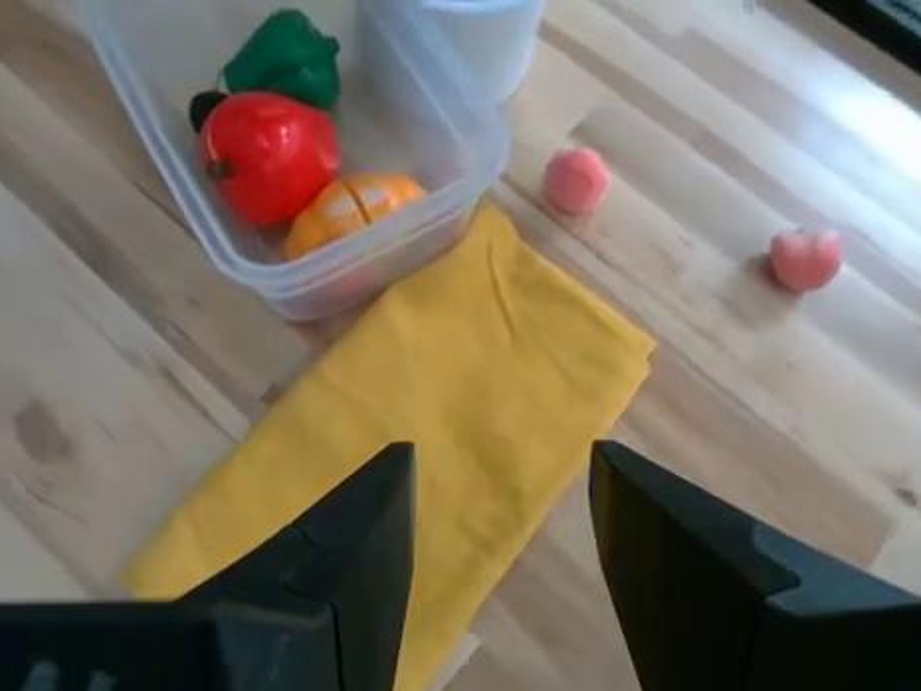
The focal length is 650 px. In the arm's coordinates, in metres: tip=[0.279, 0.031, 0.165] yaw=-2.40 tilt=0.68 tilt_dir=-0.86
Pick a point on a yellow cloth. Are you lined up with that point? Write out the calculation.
Yellow cloth: pixel (488, 367)
Spot straight below the gripper: (467, 529)
Gap right in the picture ~ 0.010 m
Gap up in the picture ~ 0.072 m
Picture right, in the arm's axes = (cos(yaw), sin(yaw)) = (cos(-2.40), sin(-2.40)) = (-0.737, -0.675)
Picture up, in the arm's axes = (-sin(yaw), cos(yaw)) = (0.675, -0.737)
Move = gap right * picture right + gap up * picture up = 0.010 * (-0.737, -0.675) + 0.072 * (0.675, -0.737) = (0.041, -0.060) m
Target = tip + move = (0.279, 0.031) + (0.041, -0.060) = (0.320, -0.029) m
Length of the move = sqrt(0.041**2 + (-0.060)**2) = 0.073 m
Lined up (within 0.02 m)? 0.073 >= 0.02, so no
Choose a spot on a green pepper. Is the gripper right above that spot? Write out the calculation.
Green pepper: pixel (286, 60)
Spot straight below the gripper: (467, 529)
Gap right in the picture ~ -0.086 m
Gap up in the picture ~ 0.213 m
Picture right, in the arm's axes = (cos(yaw), sin(yaw)) = (cos(-2.40), sin(-2.40)) = (-0.737, -0.675)
Picture up, in the arm's axes = (-sin(yaw), cos(yaw)) = (0.675, -0.737)
Move = gap right * picture right + gap up * picture up = -0.086 * (-0.737, -0.675) + 0.213 * (0.675, -0.737) = (0.207, -0.099) m
Target = tip + move = (0.279, 0.031) + (0.207, -0.099) = (0.486, -0.068) m
Length of the move = sqrt(0.207**2 + (-0.099)**2) = 0.229 m
Lined up (within 0.02 m)? 0.229 >= 0.02, so no
